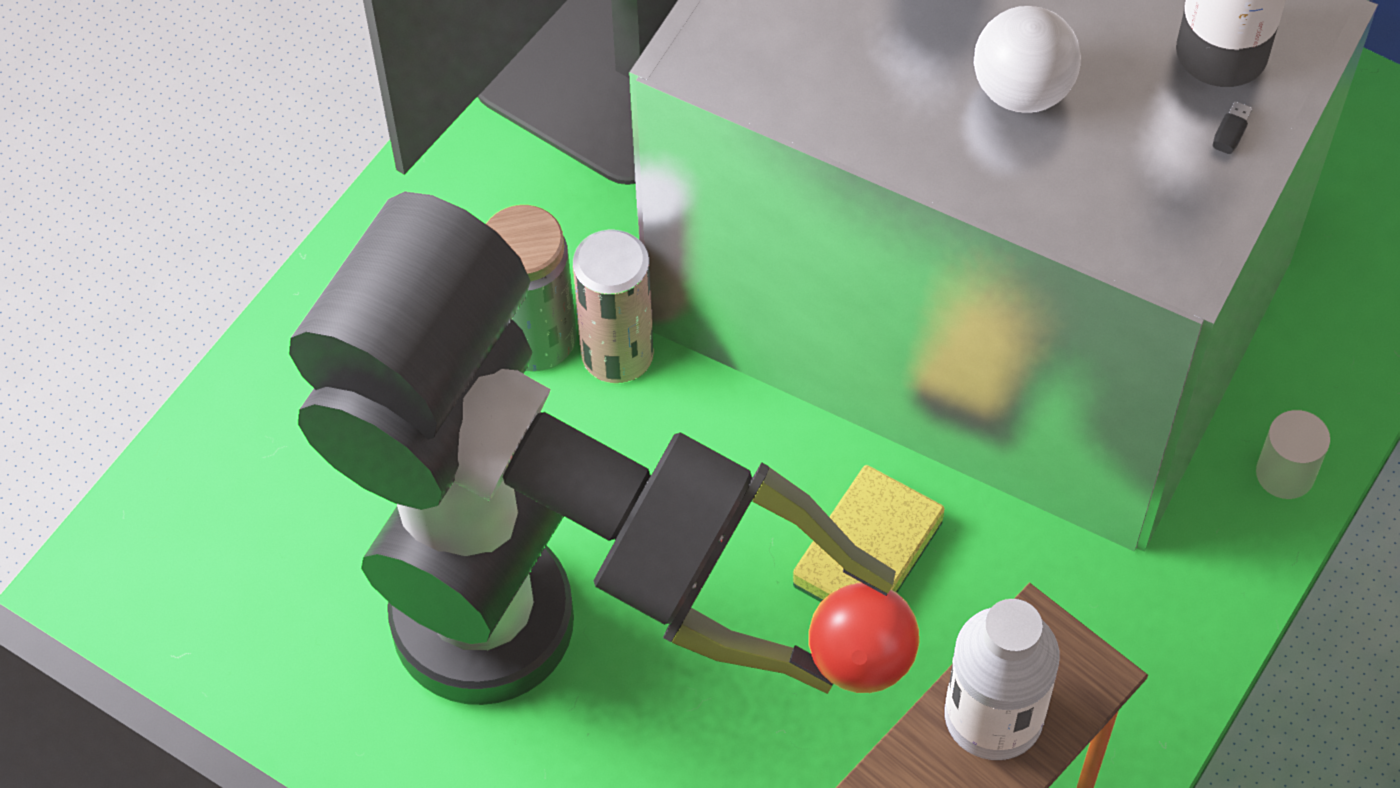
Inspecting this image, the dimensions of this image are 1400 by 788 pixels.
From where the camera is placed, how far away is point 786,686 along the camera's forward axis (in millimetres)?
1836

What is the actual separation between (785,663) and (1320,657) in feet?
3.66

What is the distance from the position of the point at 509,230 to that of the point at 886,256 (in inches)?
11.32

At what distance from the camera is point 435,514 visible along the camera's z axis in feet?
5.39

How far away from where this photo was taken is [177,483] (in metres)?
1.92

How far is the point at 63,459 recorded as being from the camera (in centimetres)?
265.3

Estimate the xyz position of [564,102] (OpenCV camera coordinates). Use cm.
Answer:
(-10.6, -22.8, 207.3)

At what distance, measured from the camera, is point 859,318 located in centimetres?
181.2

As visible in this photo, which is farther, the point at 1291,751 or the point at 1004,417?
the point at 1291,751

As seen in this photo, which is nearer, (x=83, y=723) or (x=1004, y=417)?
(x=83, y=723)

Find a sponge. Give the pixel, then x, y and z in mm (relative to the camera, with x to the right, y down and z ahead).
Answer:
(876, 529), at (124, 95, 1868)

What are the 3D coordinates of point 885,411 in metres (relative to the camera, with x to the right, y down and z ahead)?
(0.133, 0.013, 1.900)

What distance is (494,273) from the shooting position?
149.5 cm

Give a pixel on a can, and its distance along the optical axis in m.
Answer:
(614, 306), 1.858 m

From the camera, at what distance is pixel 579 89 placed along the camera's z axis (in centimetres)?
207.9

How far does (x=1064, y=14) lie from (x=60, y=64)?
4.918 feet

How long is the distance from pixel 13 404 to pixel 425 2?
108.8cm

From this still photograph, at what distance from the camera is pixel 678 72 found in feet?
5.62
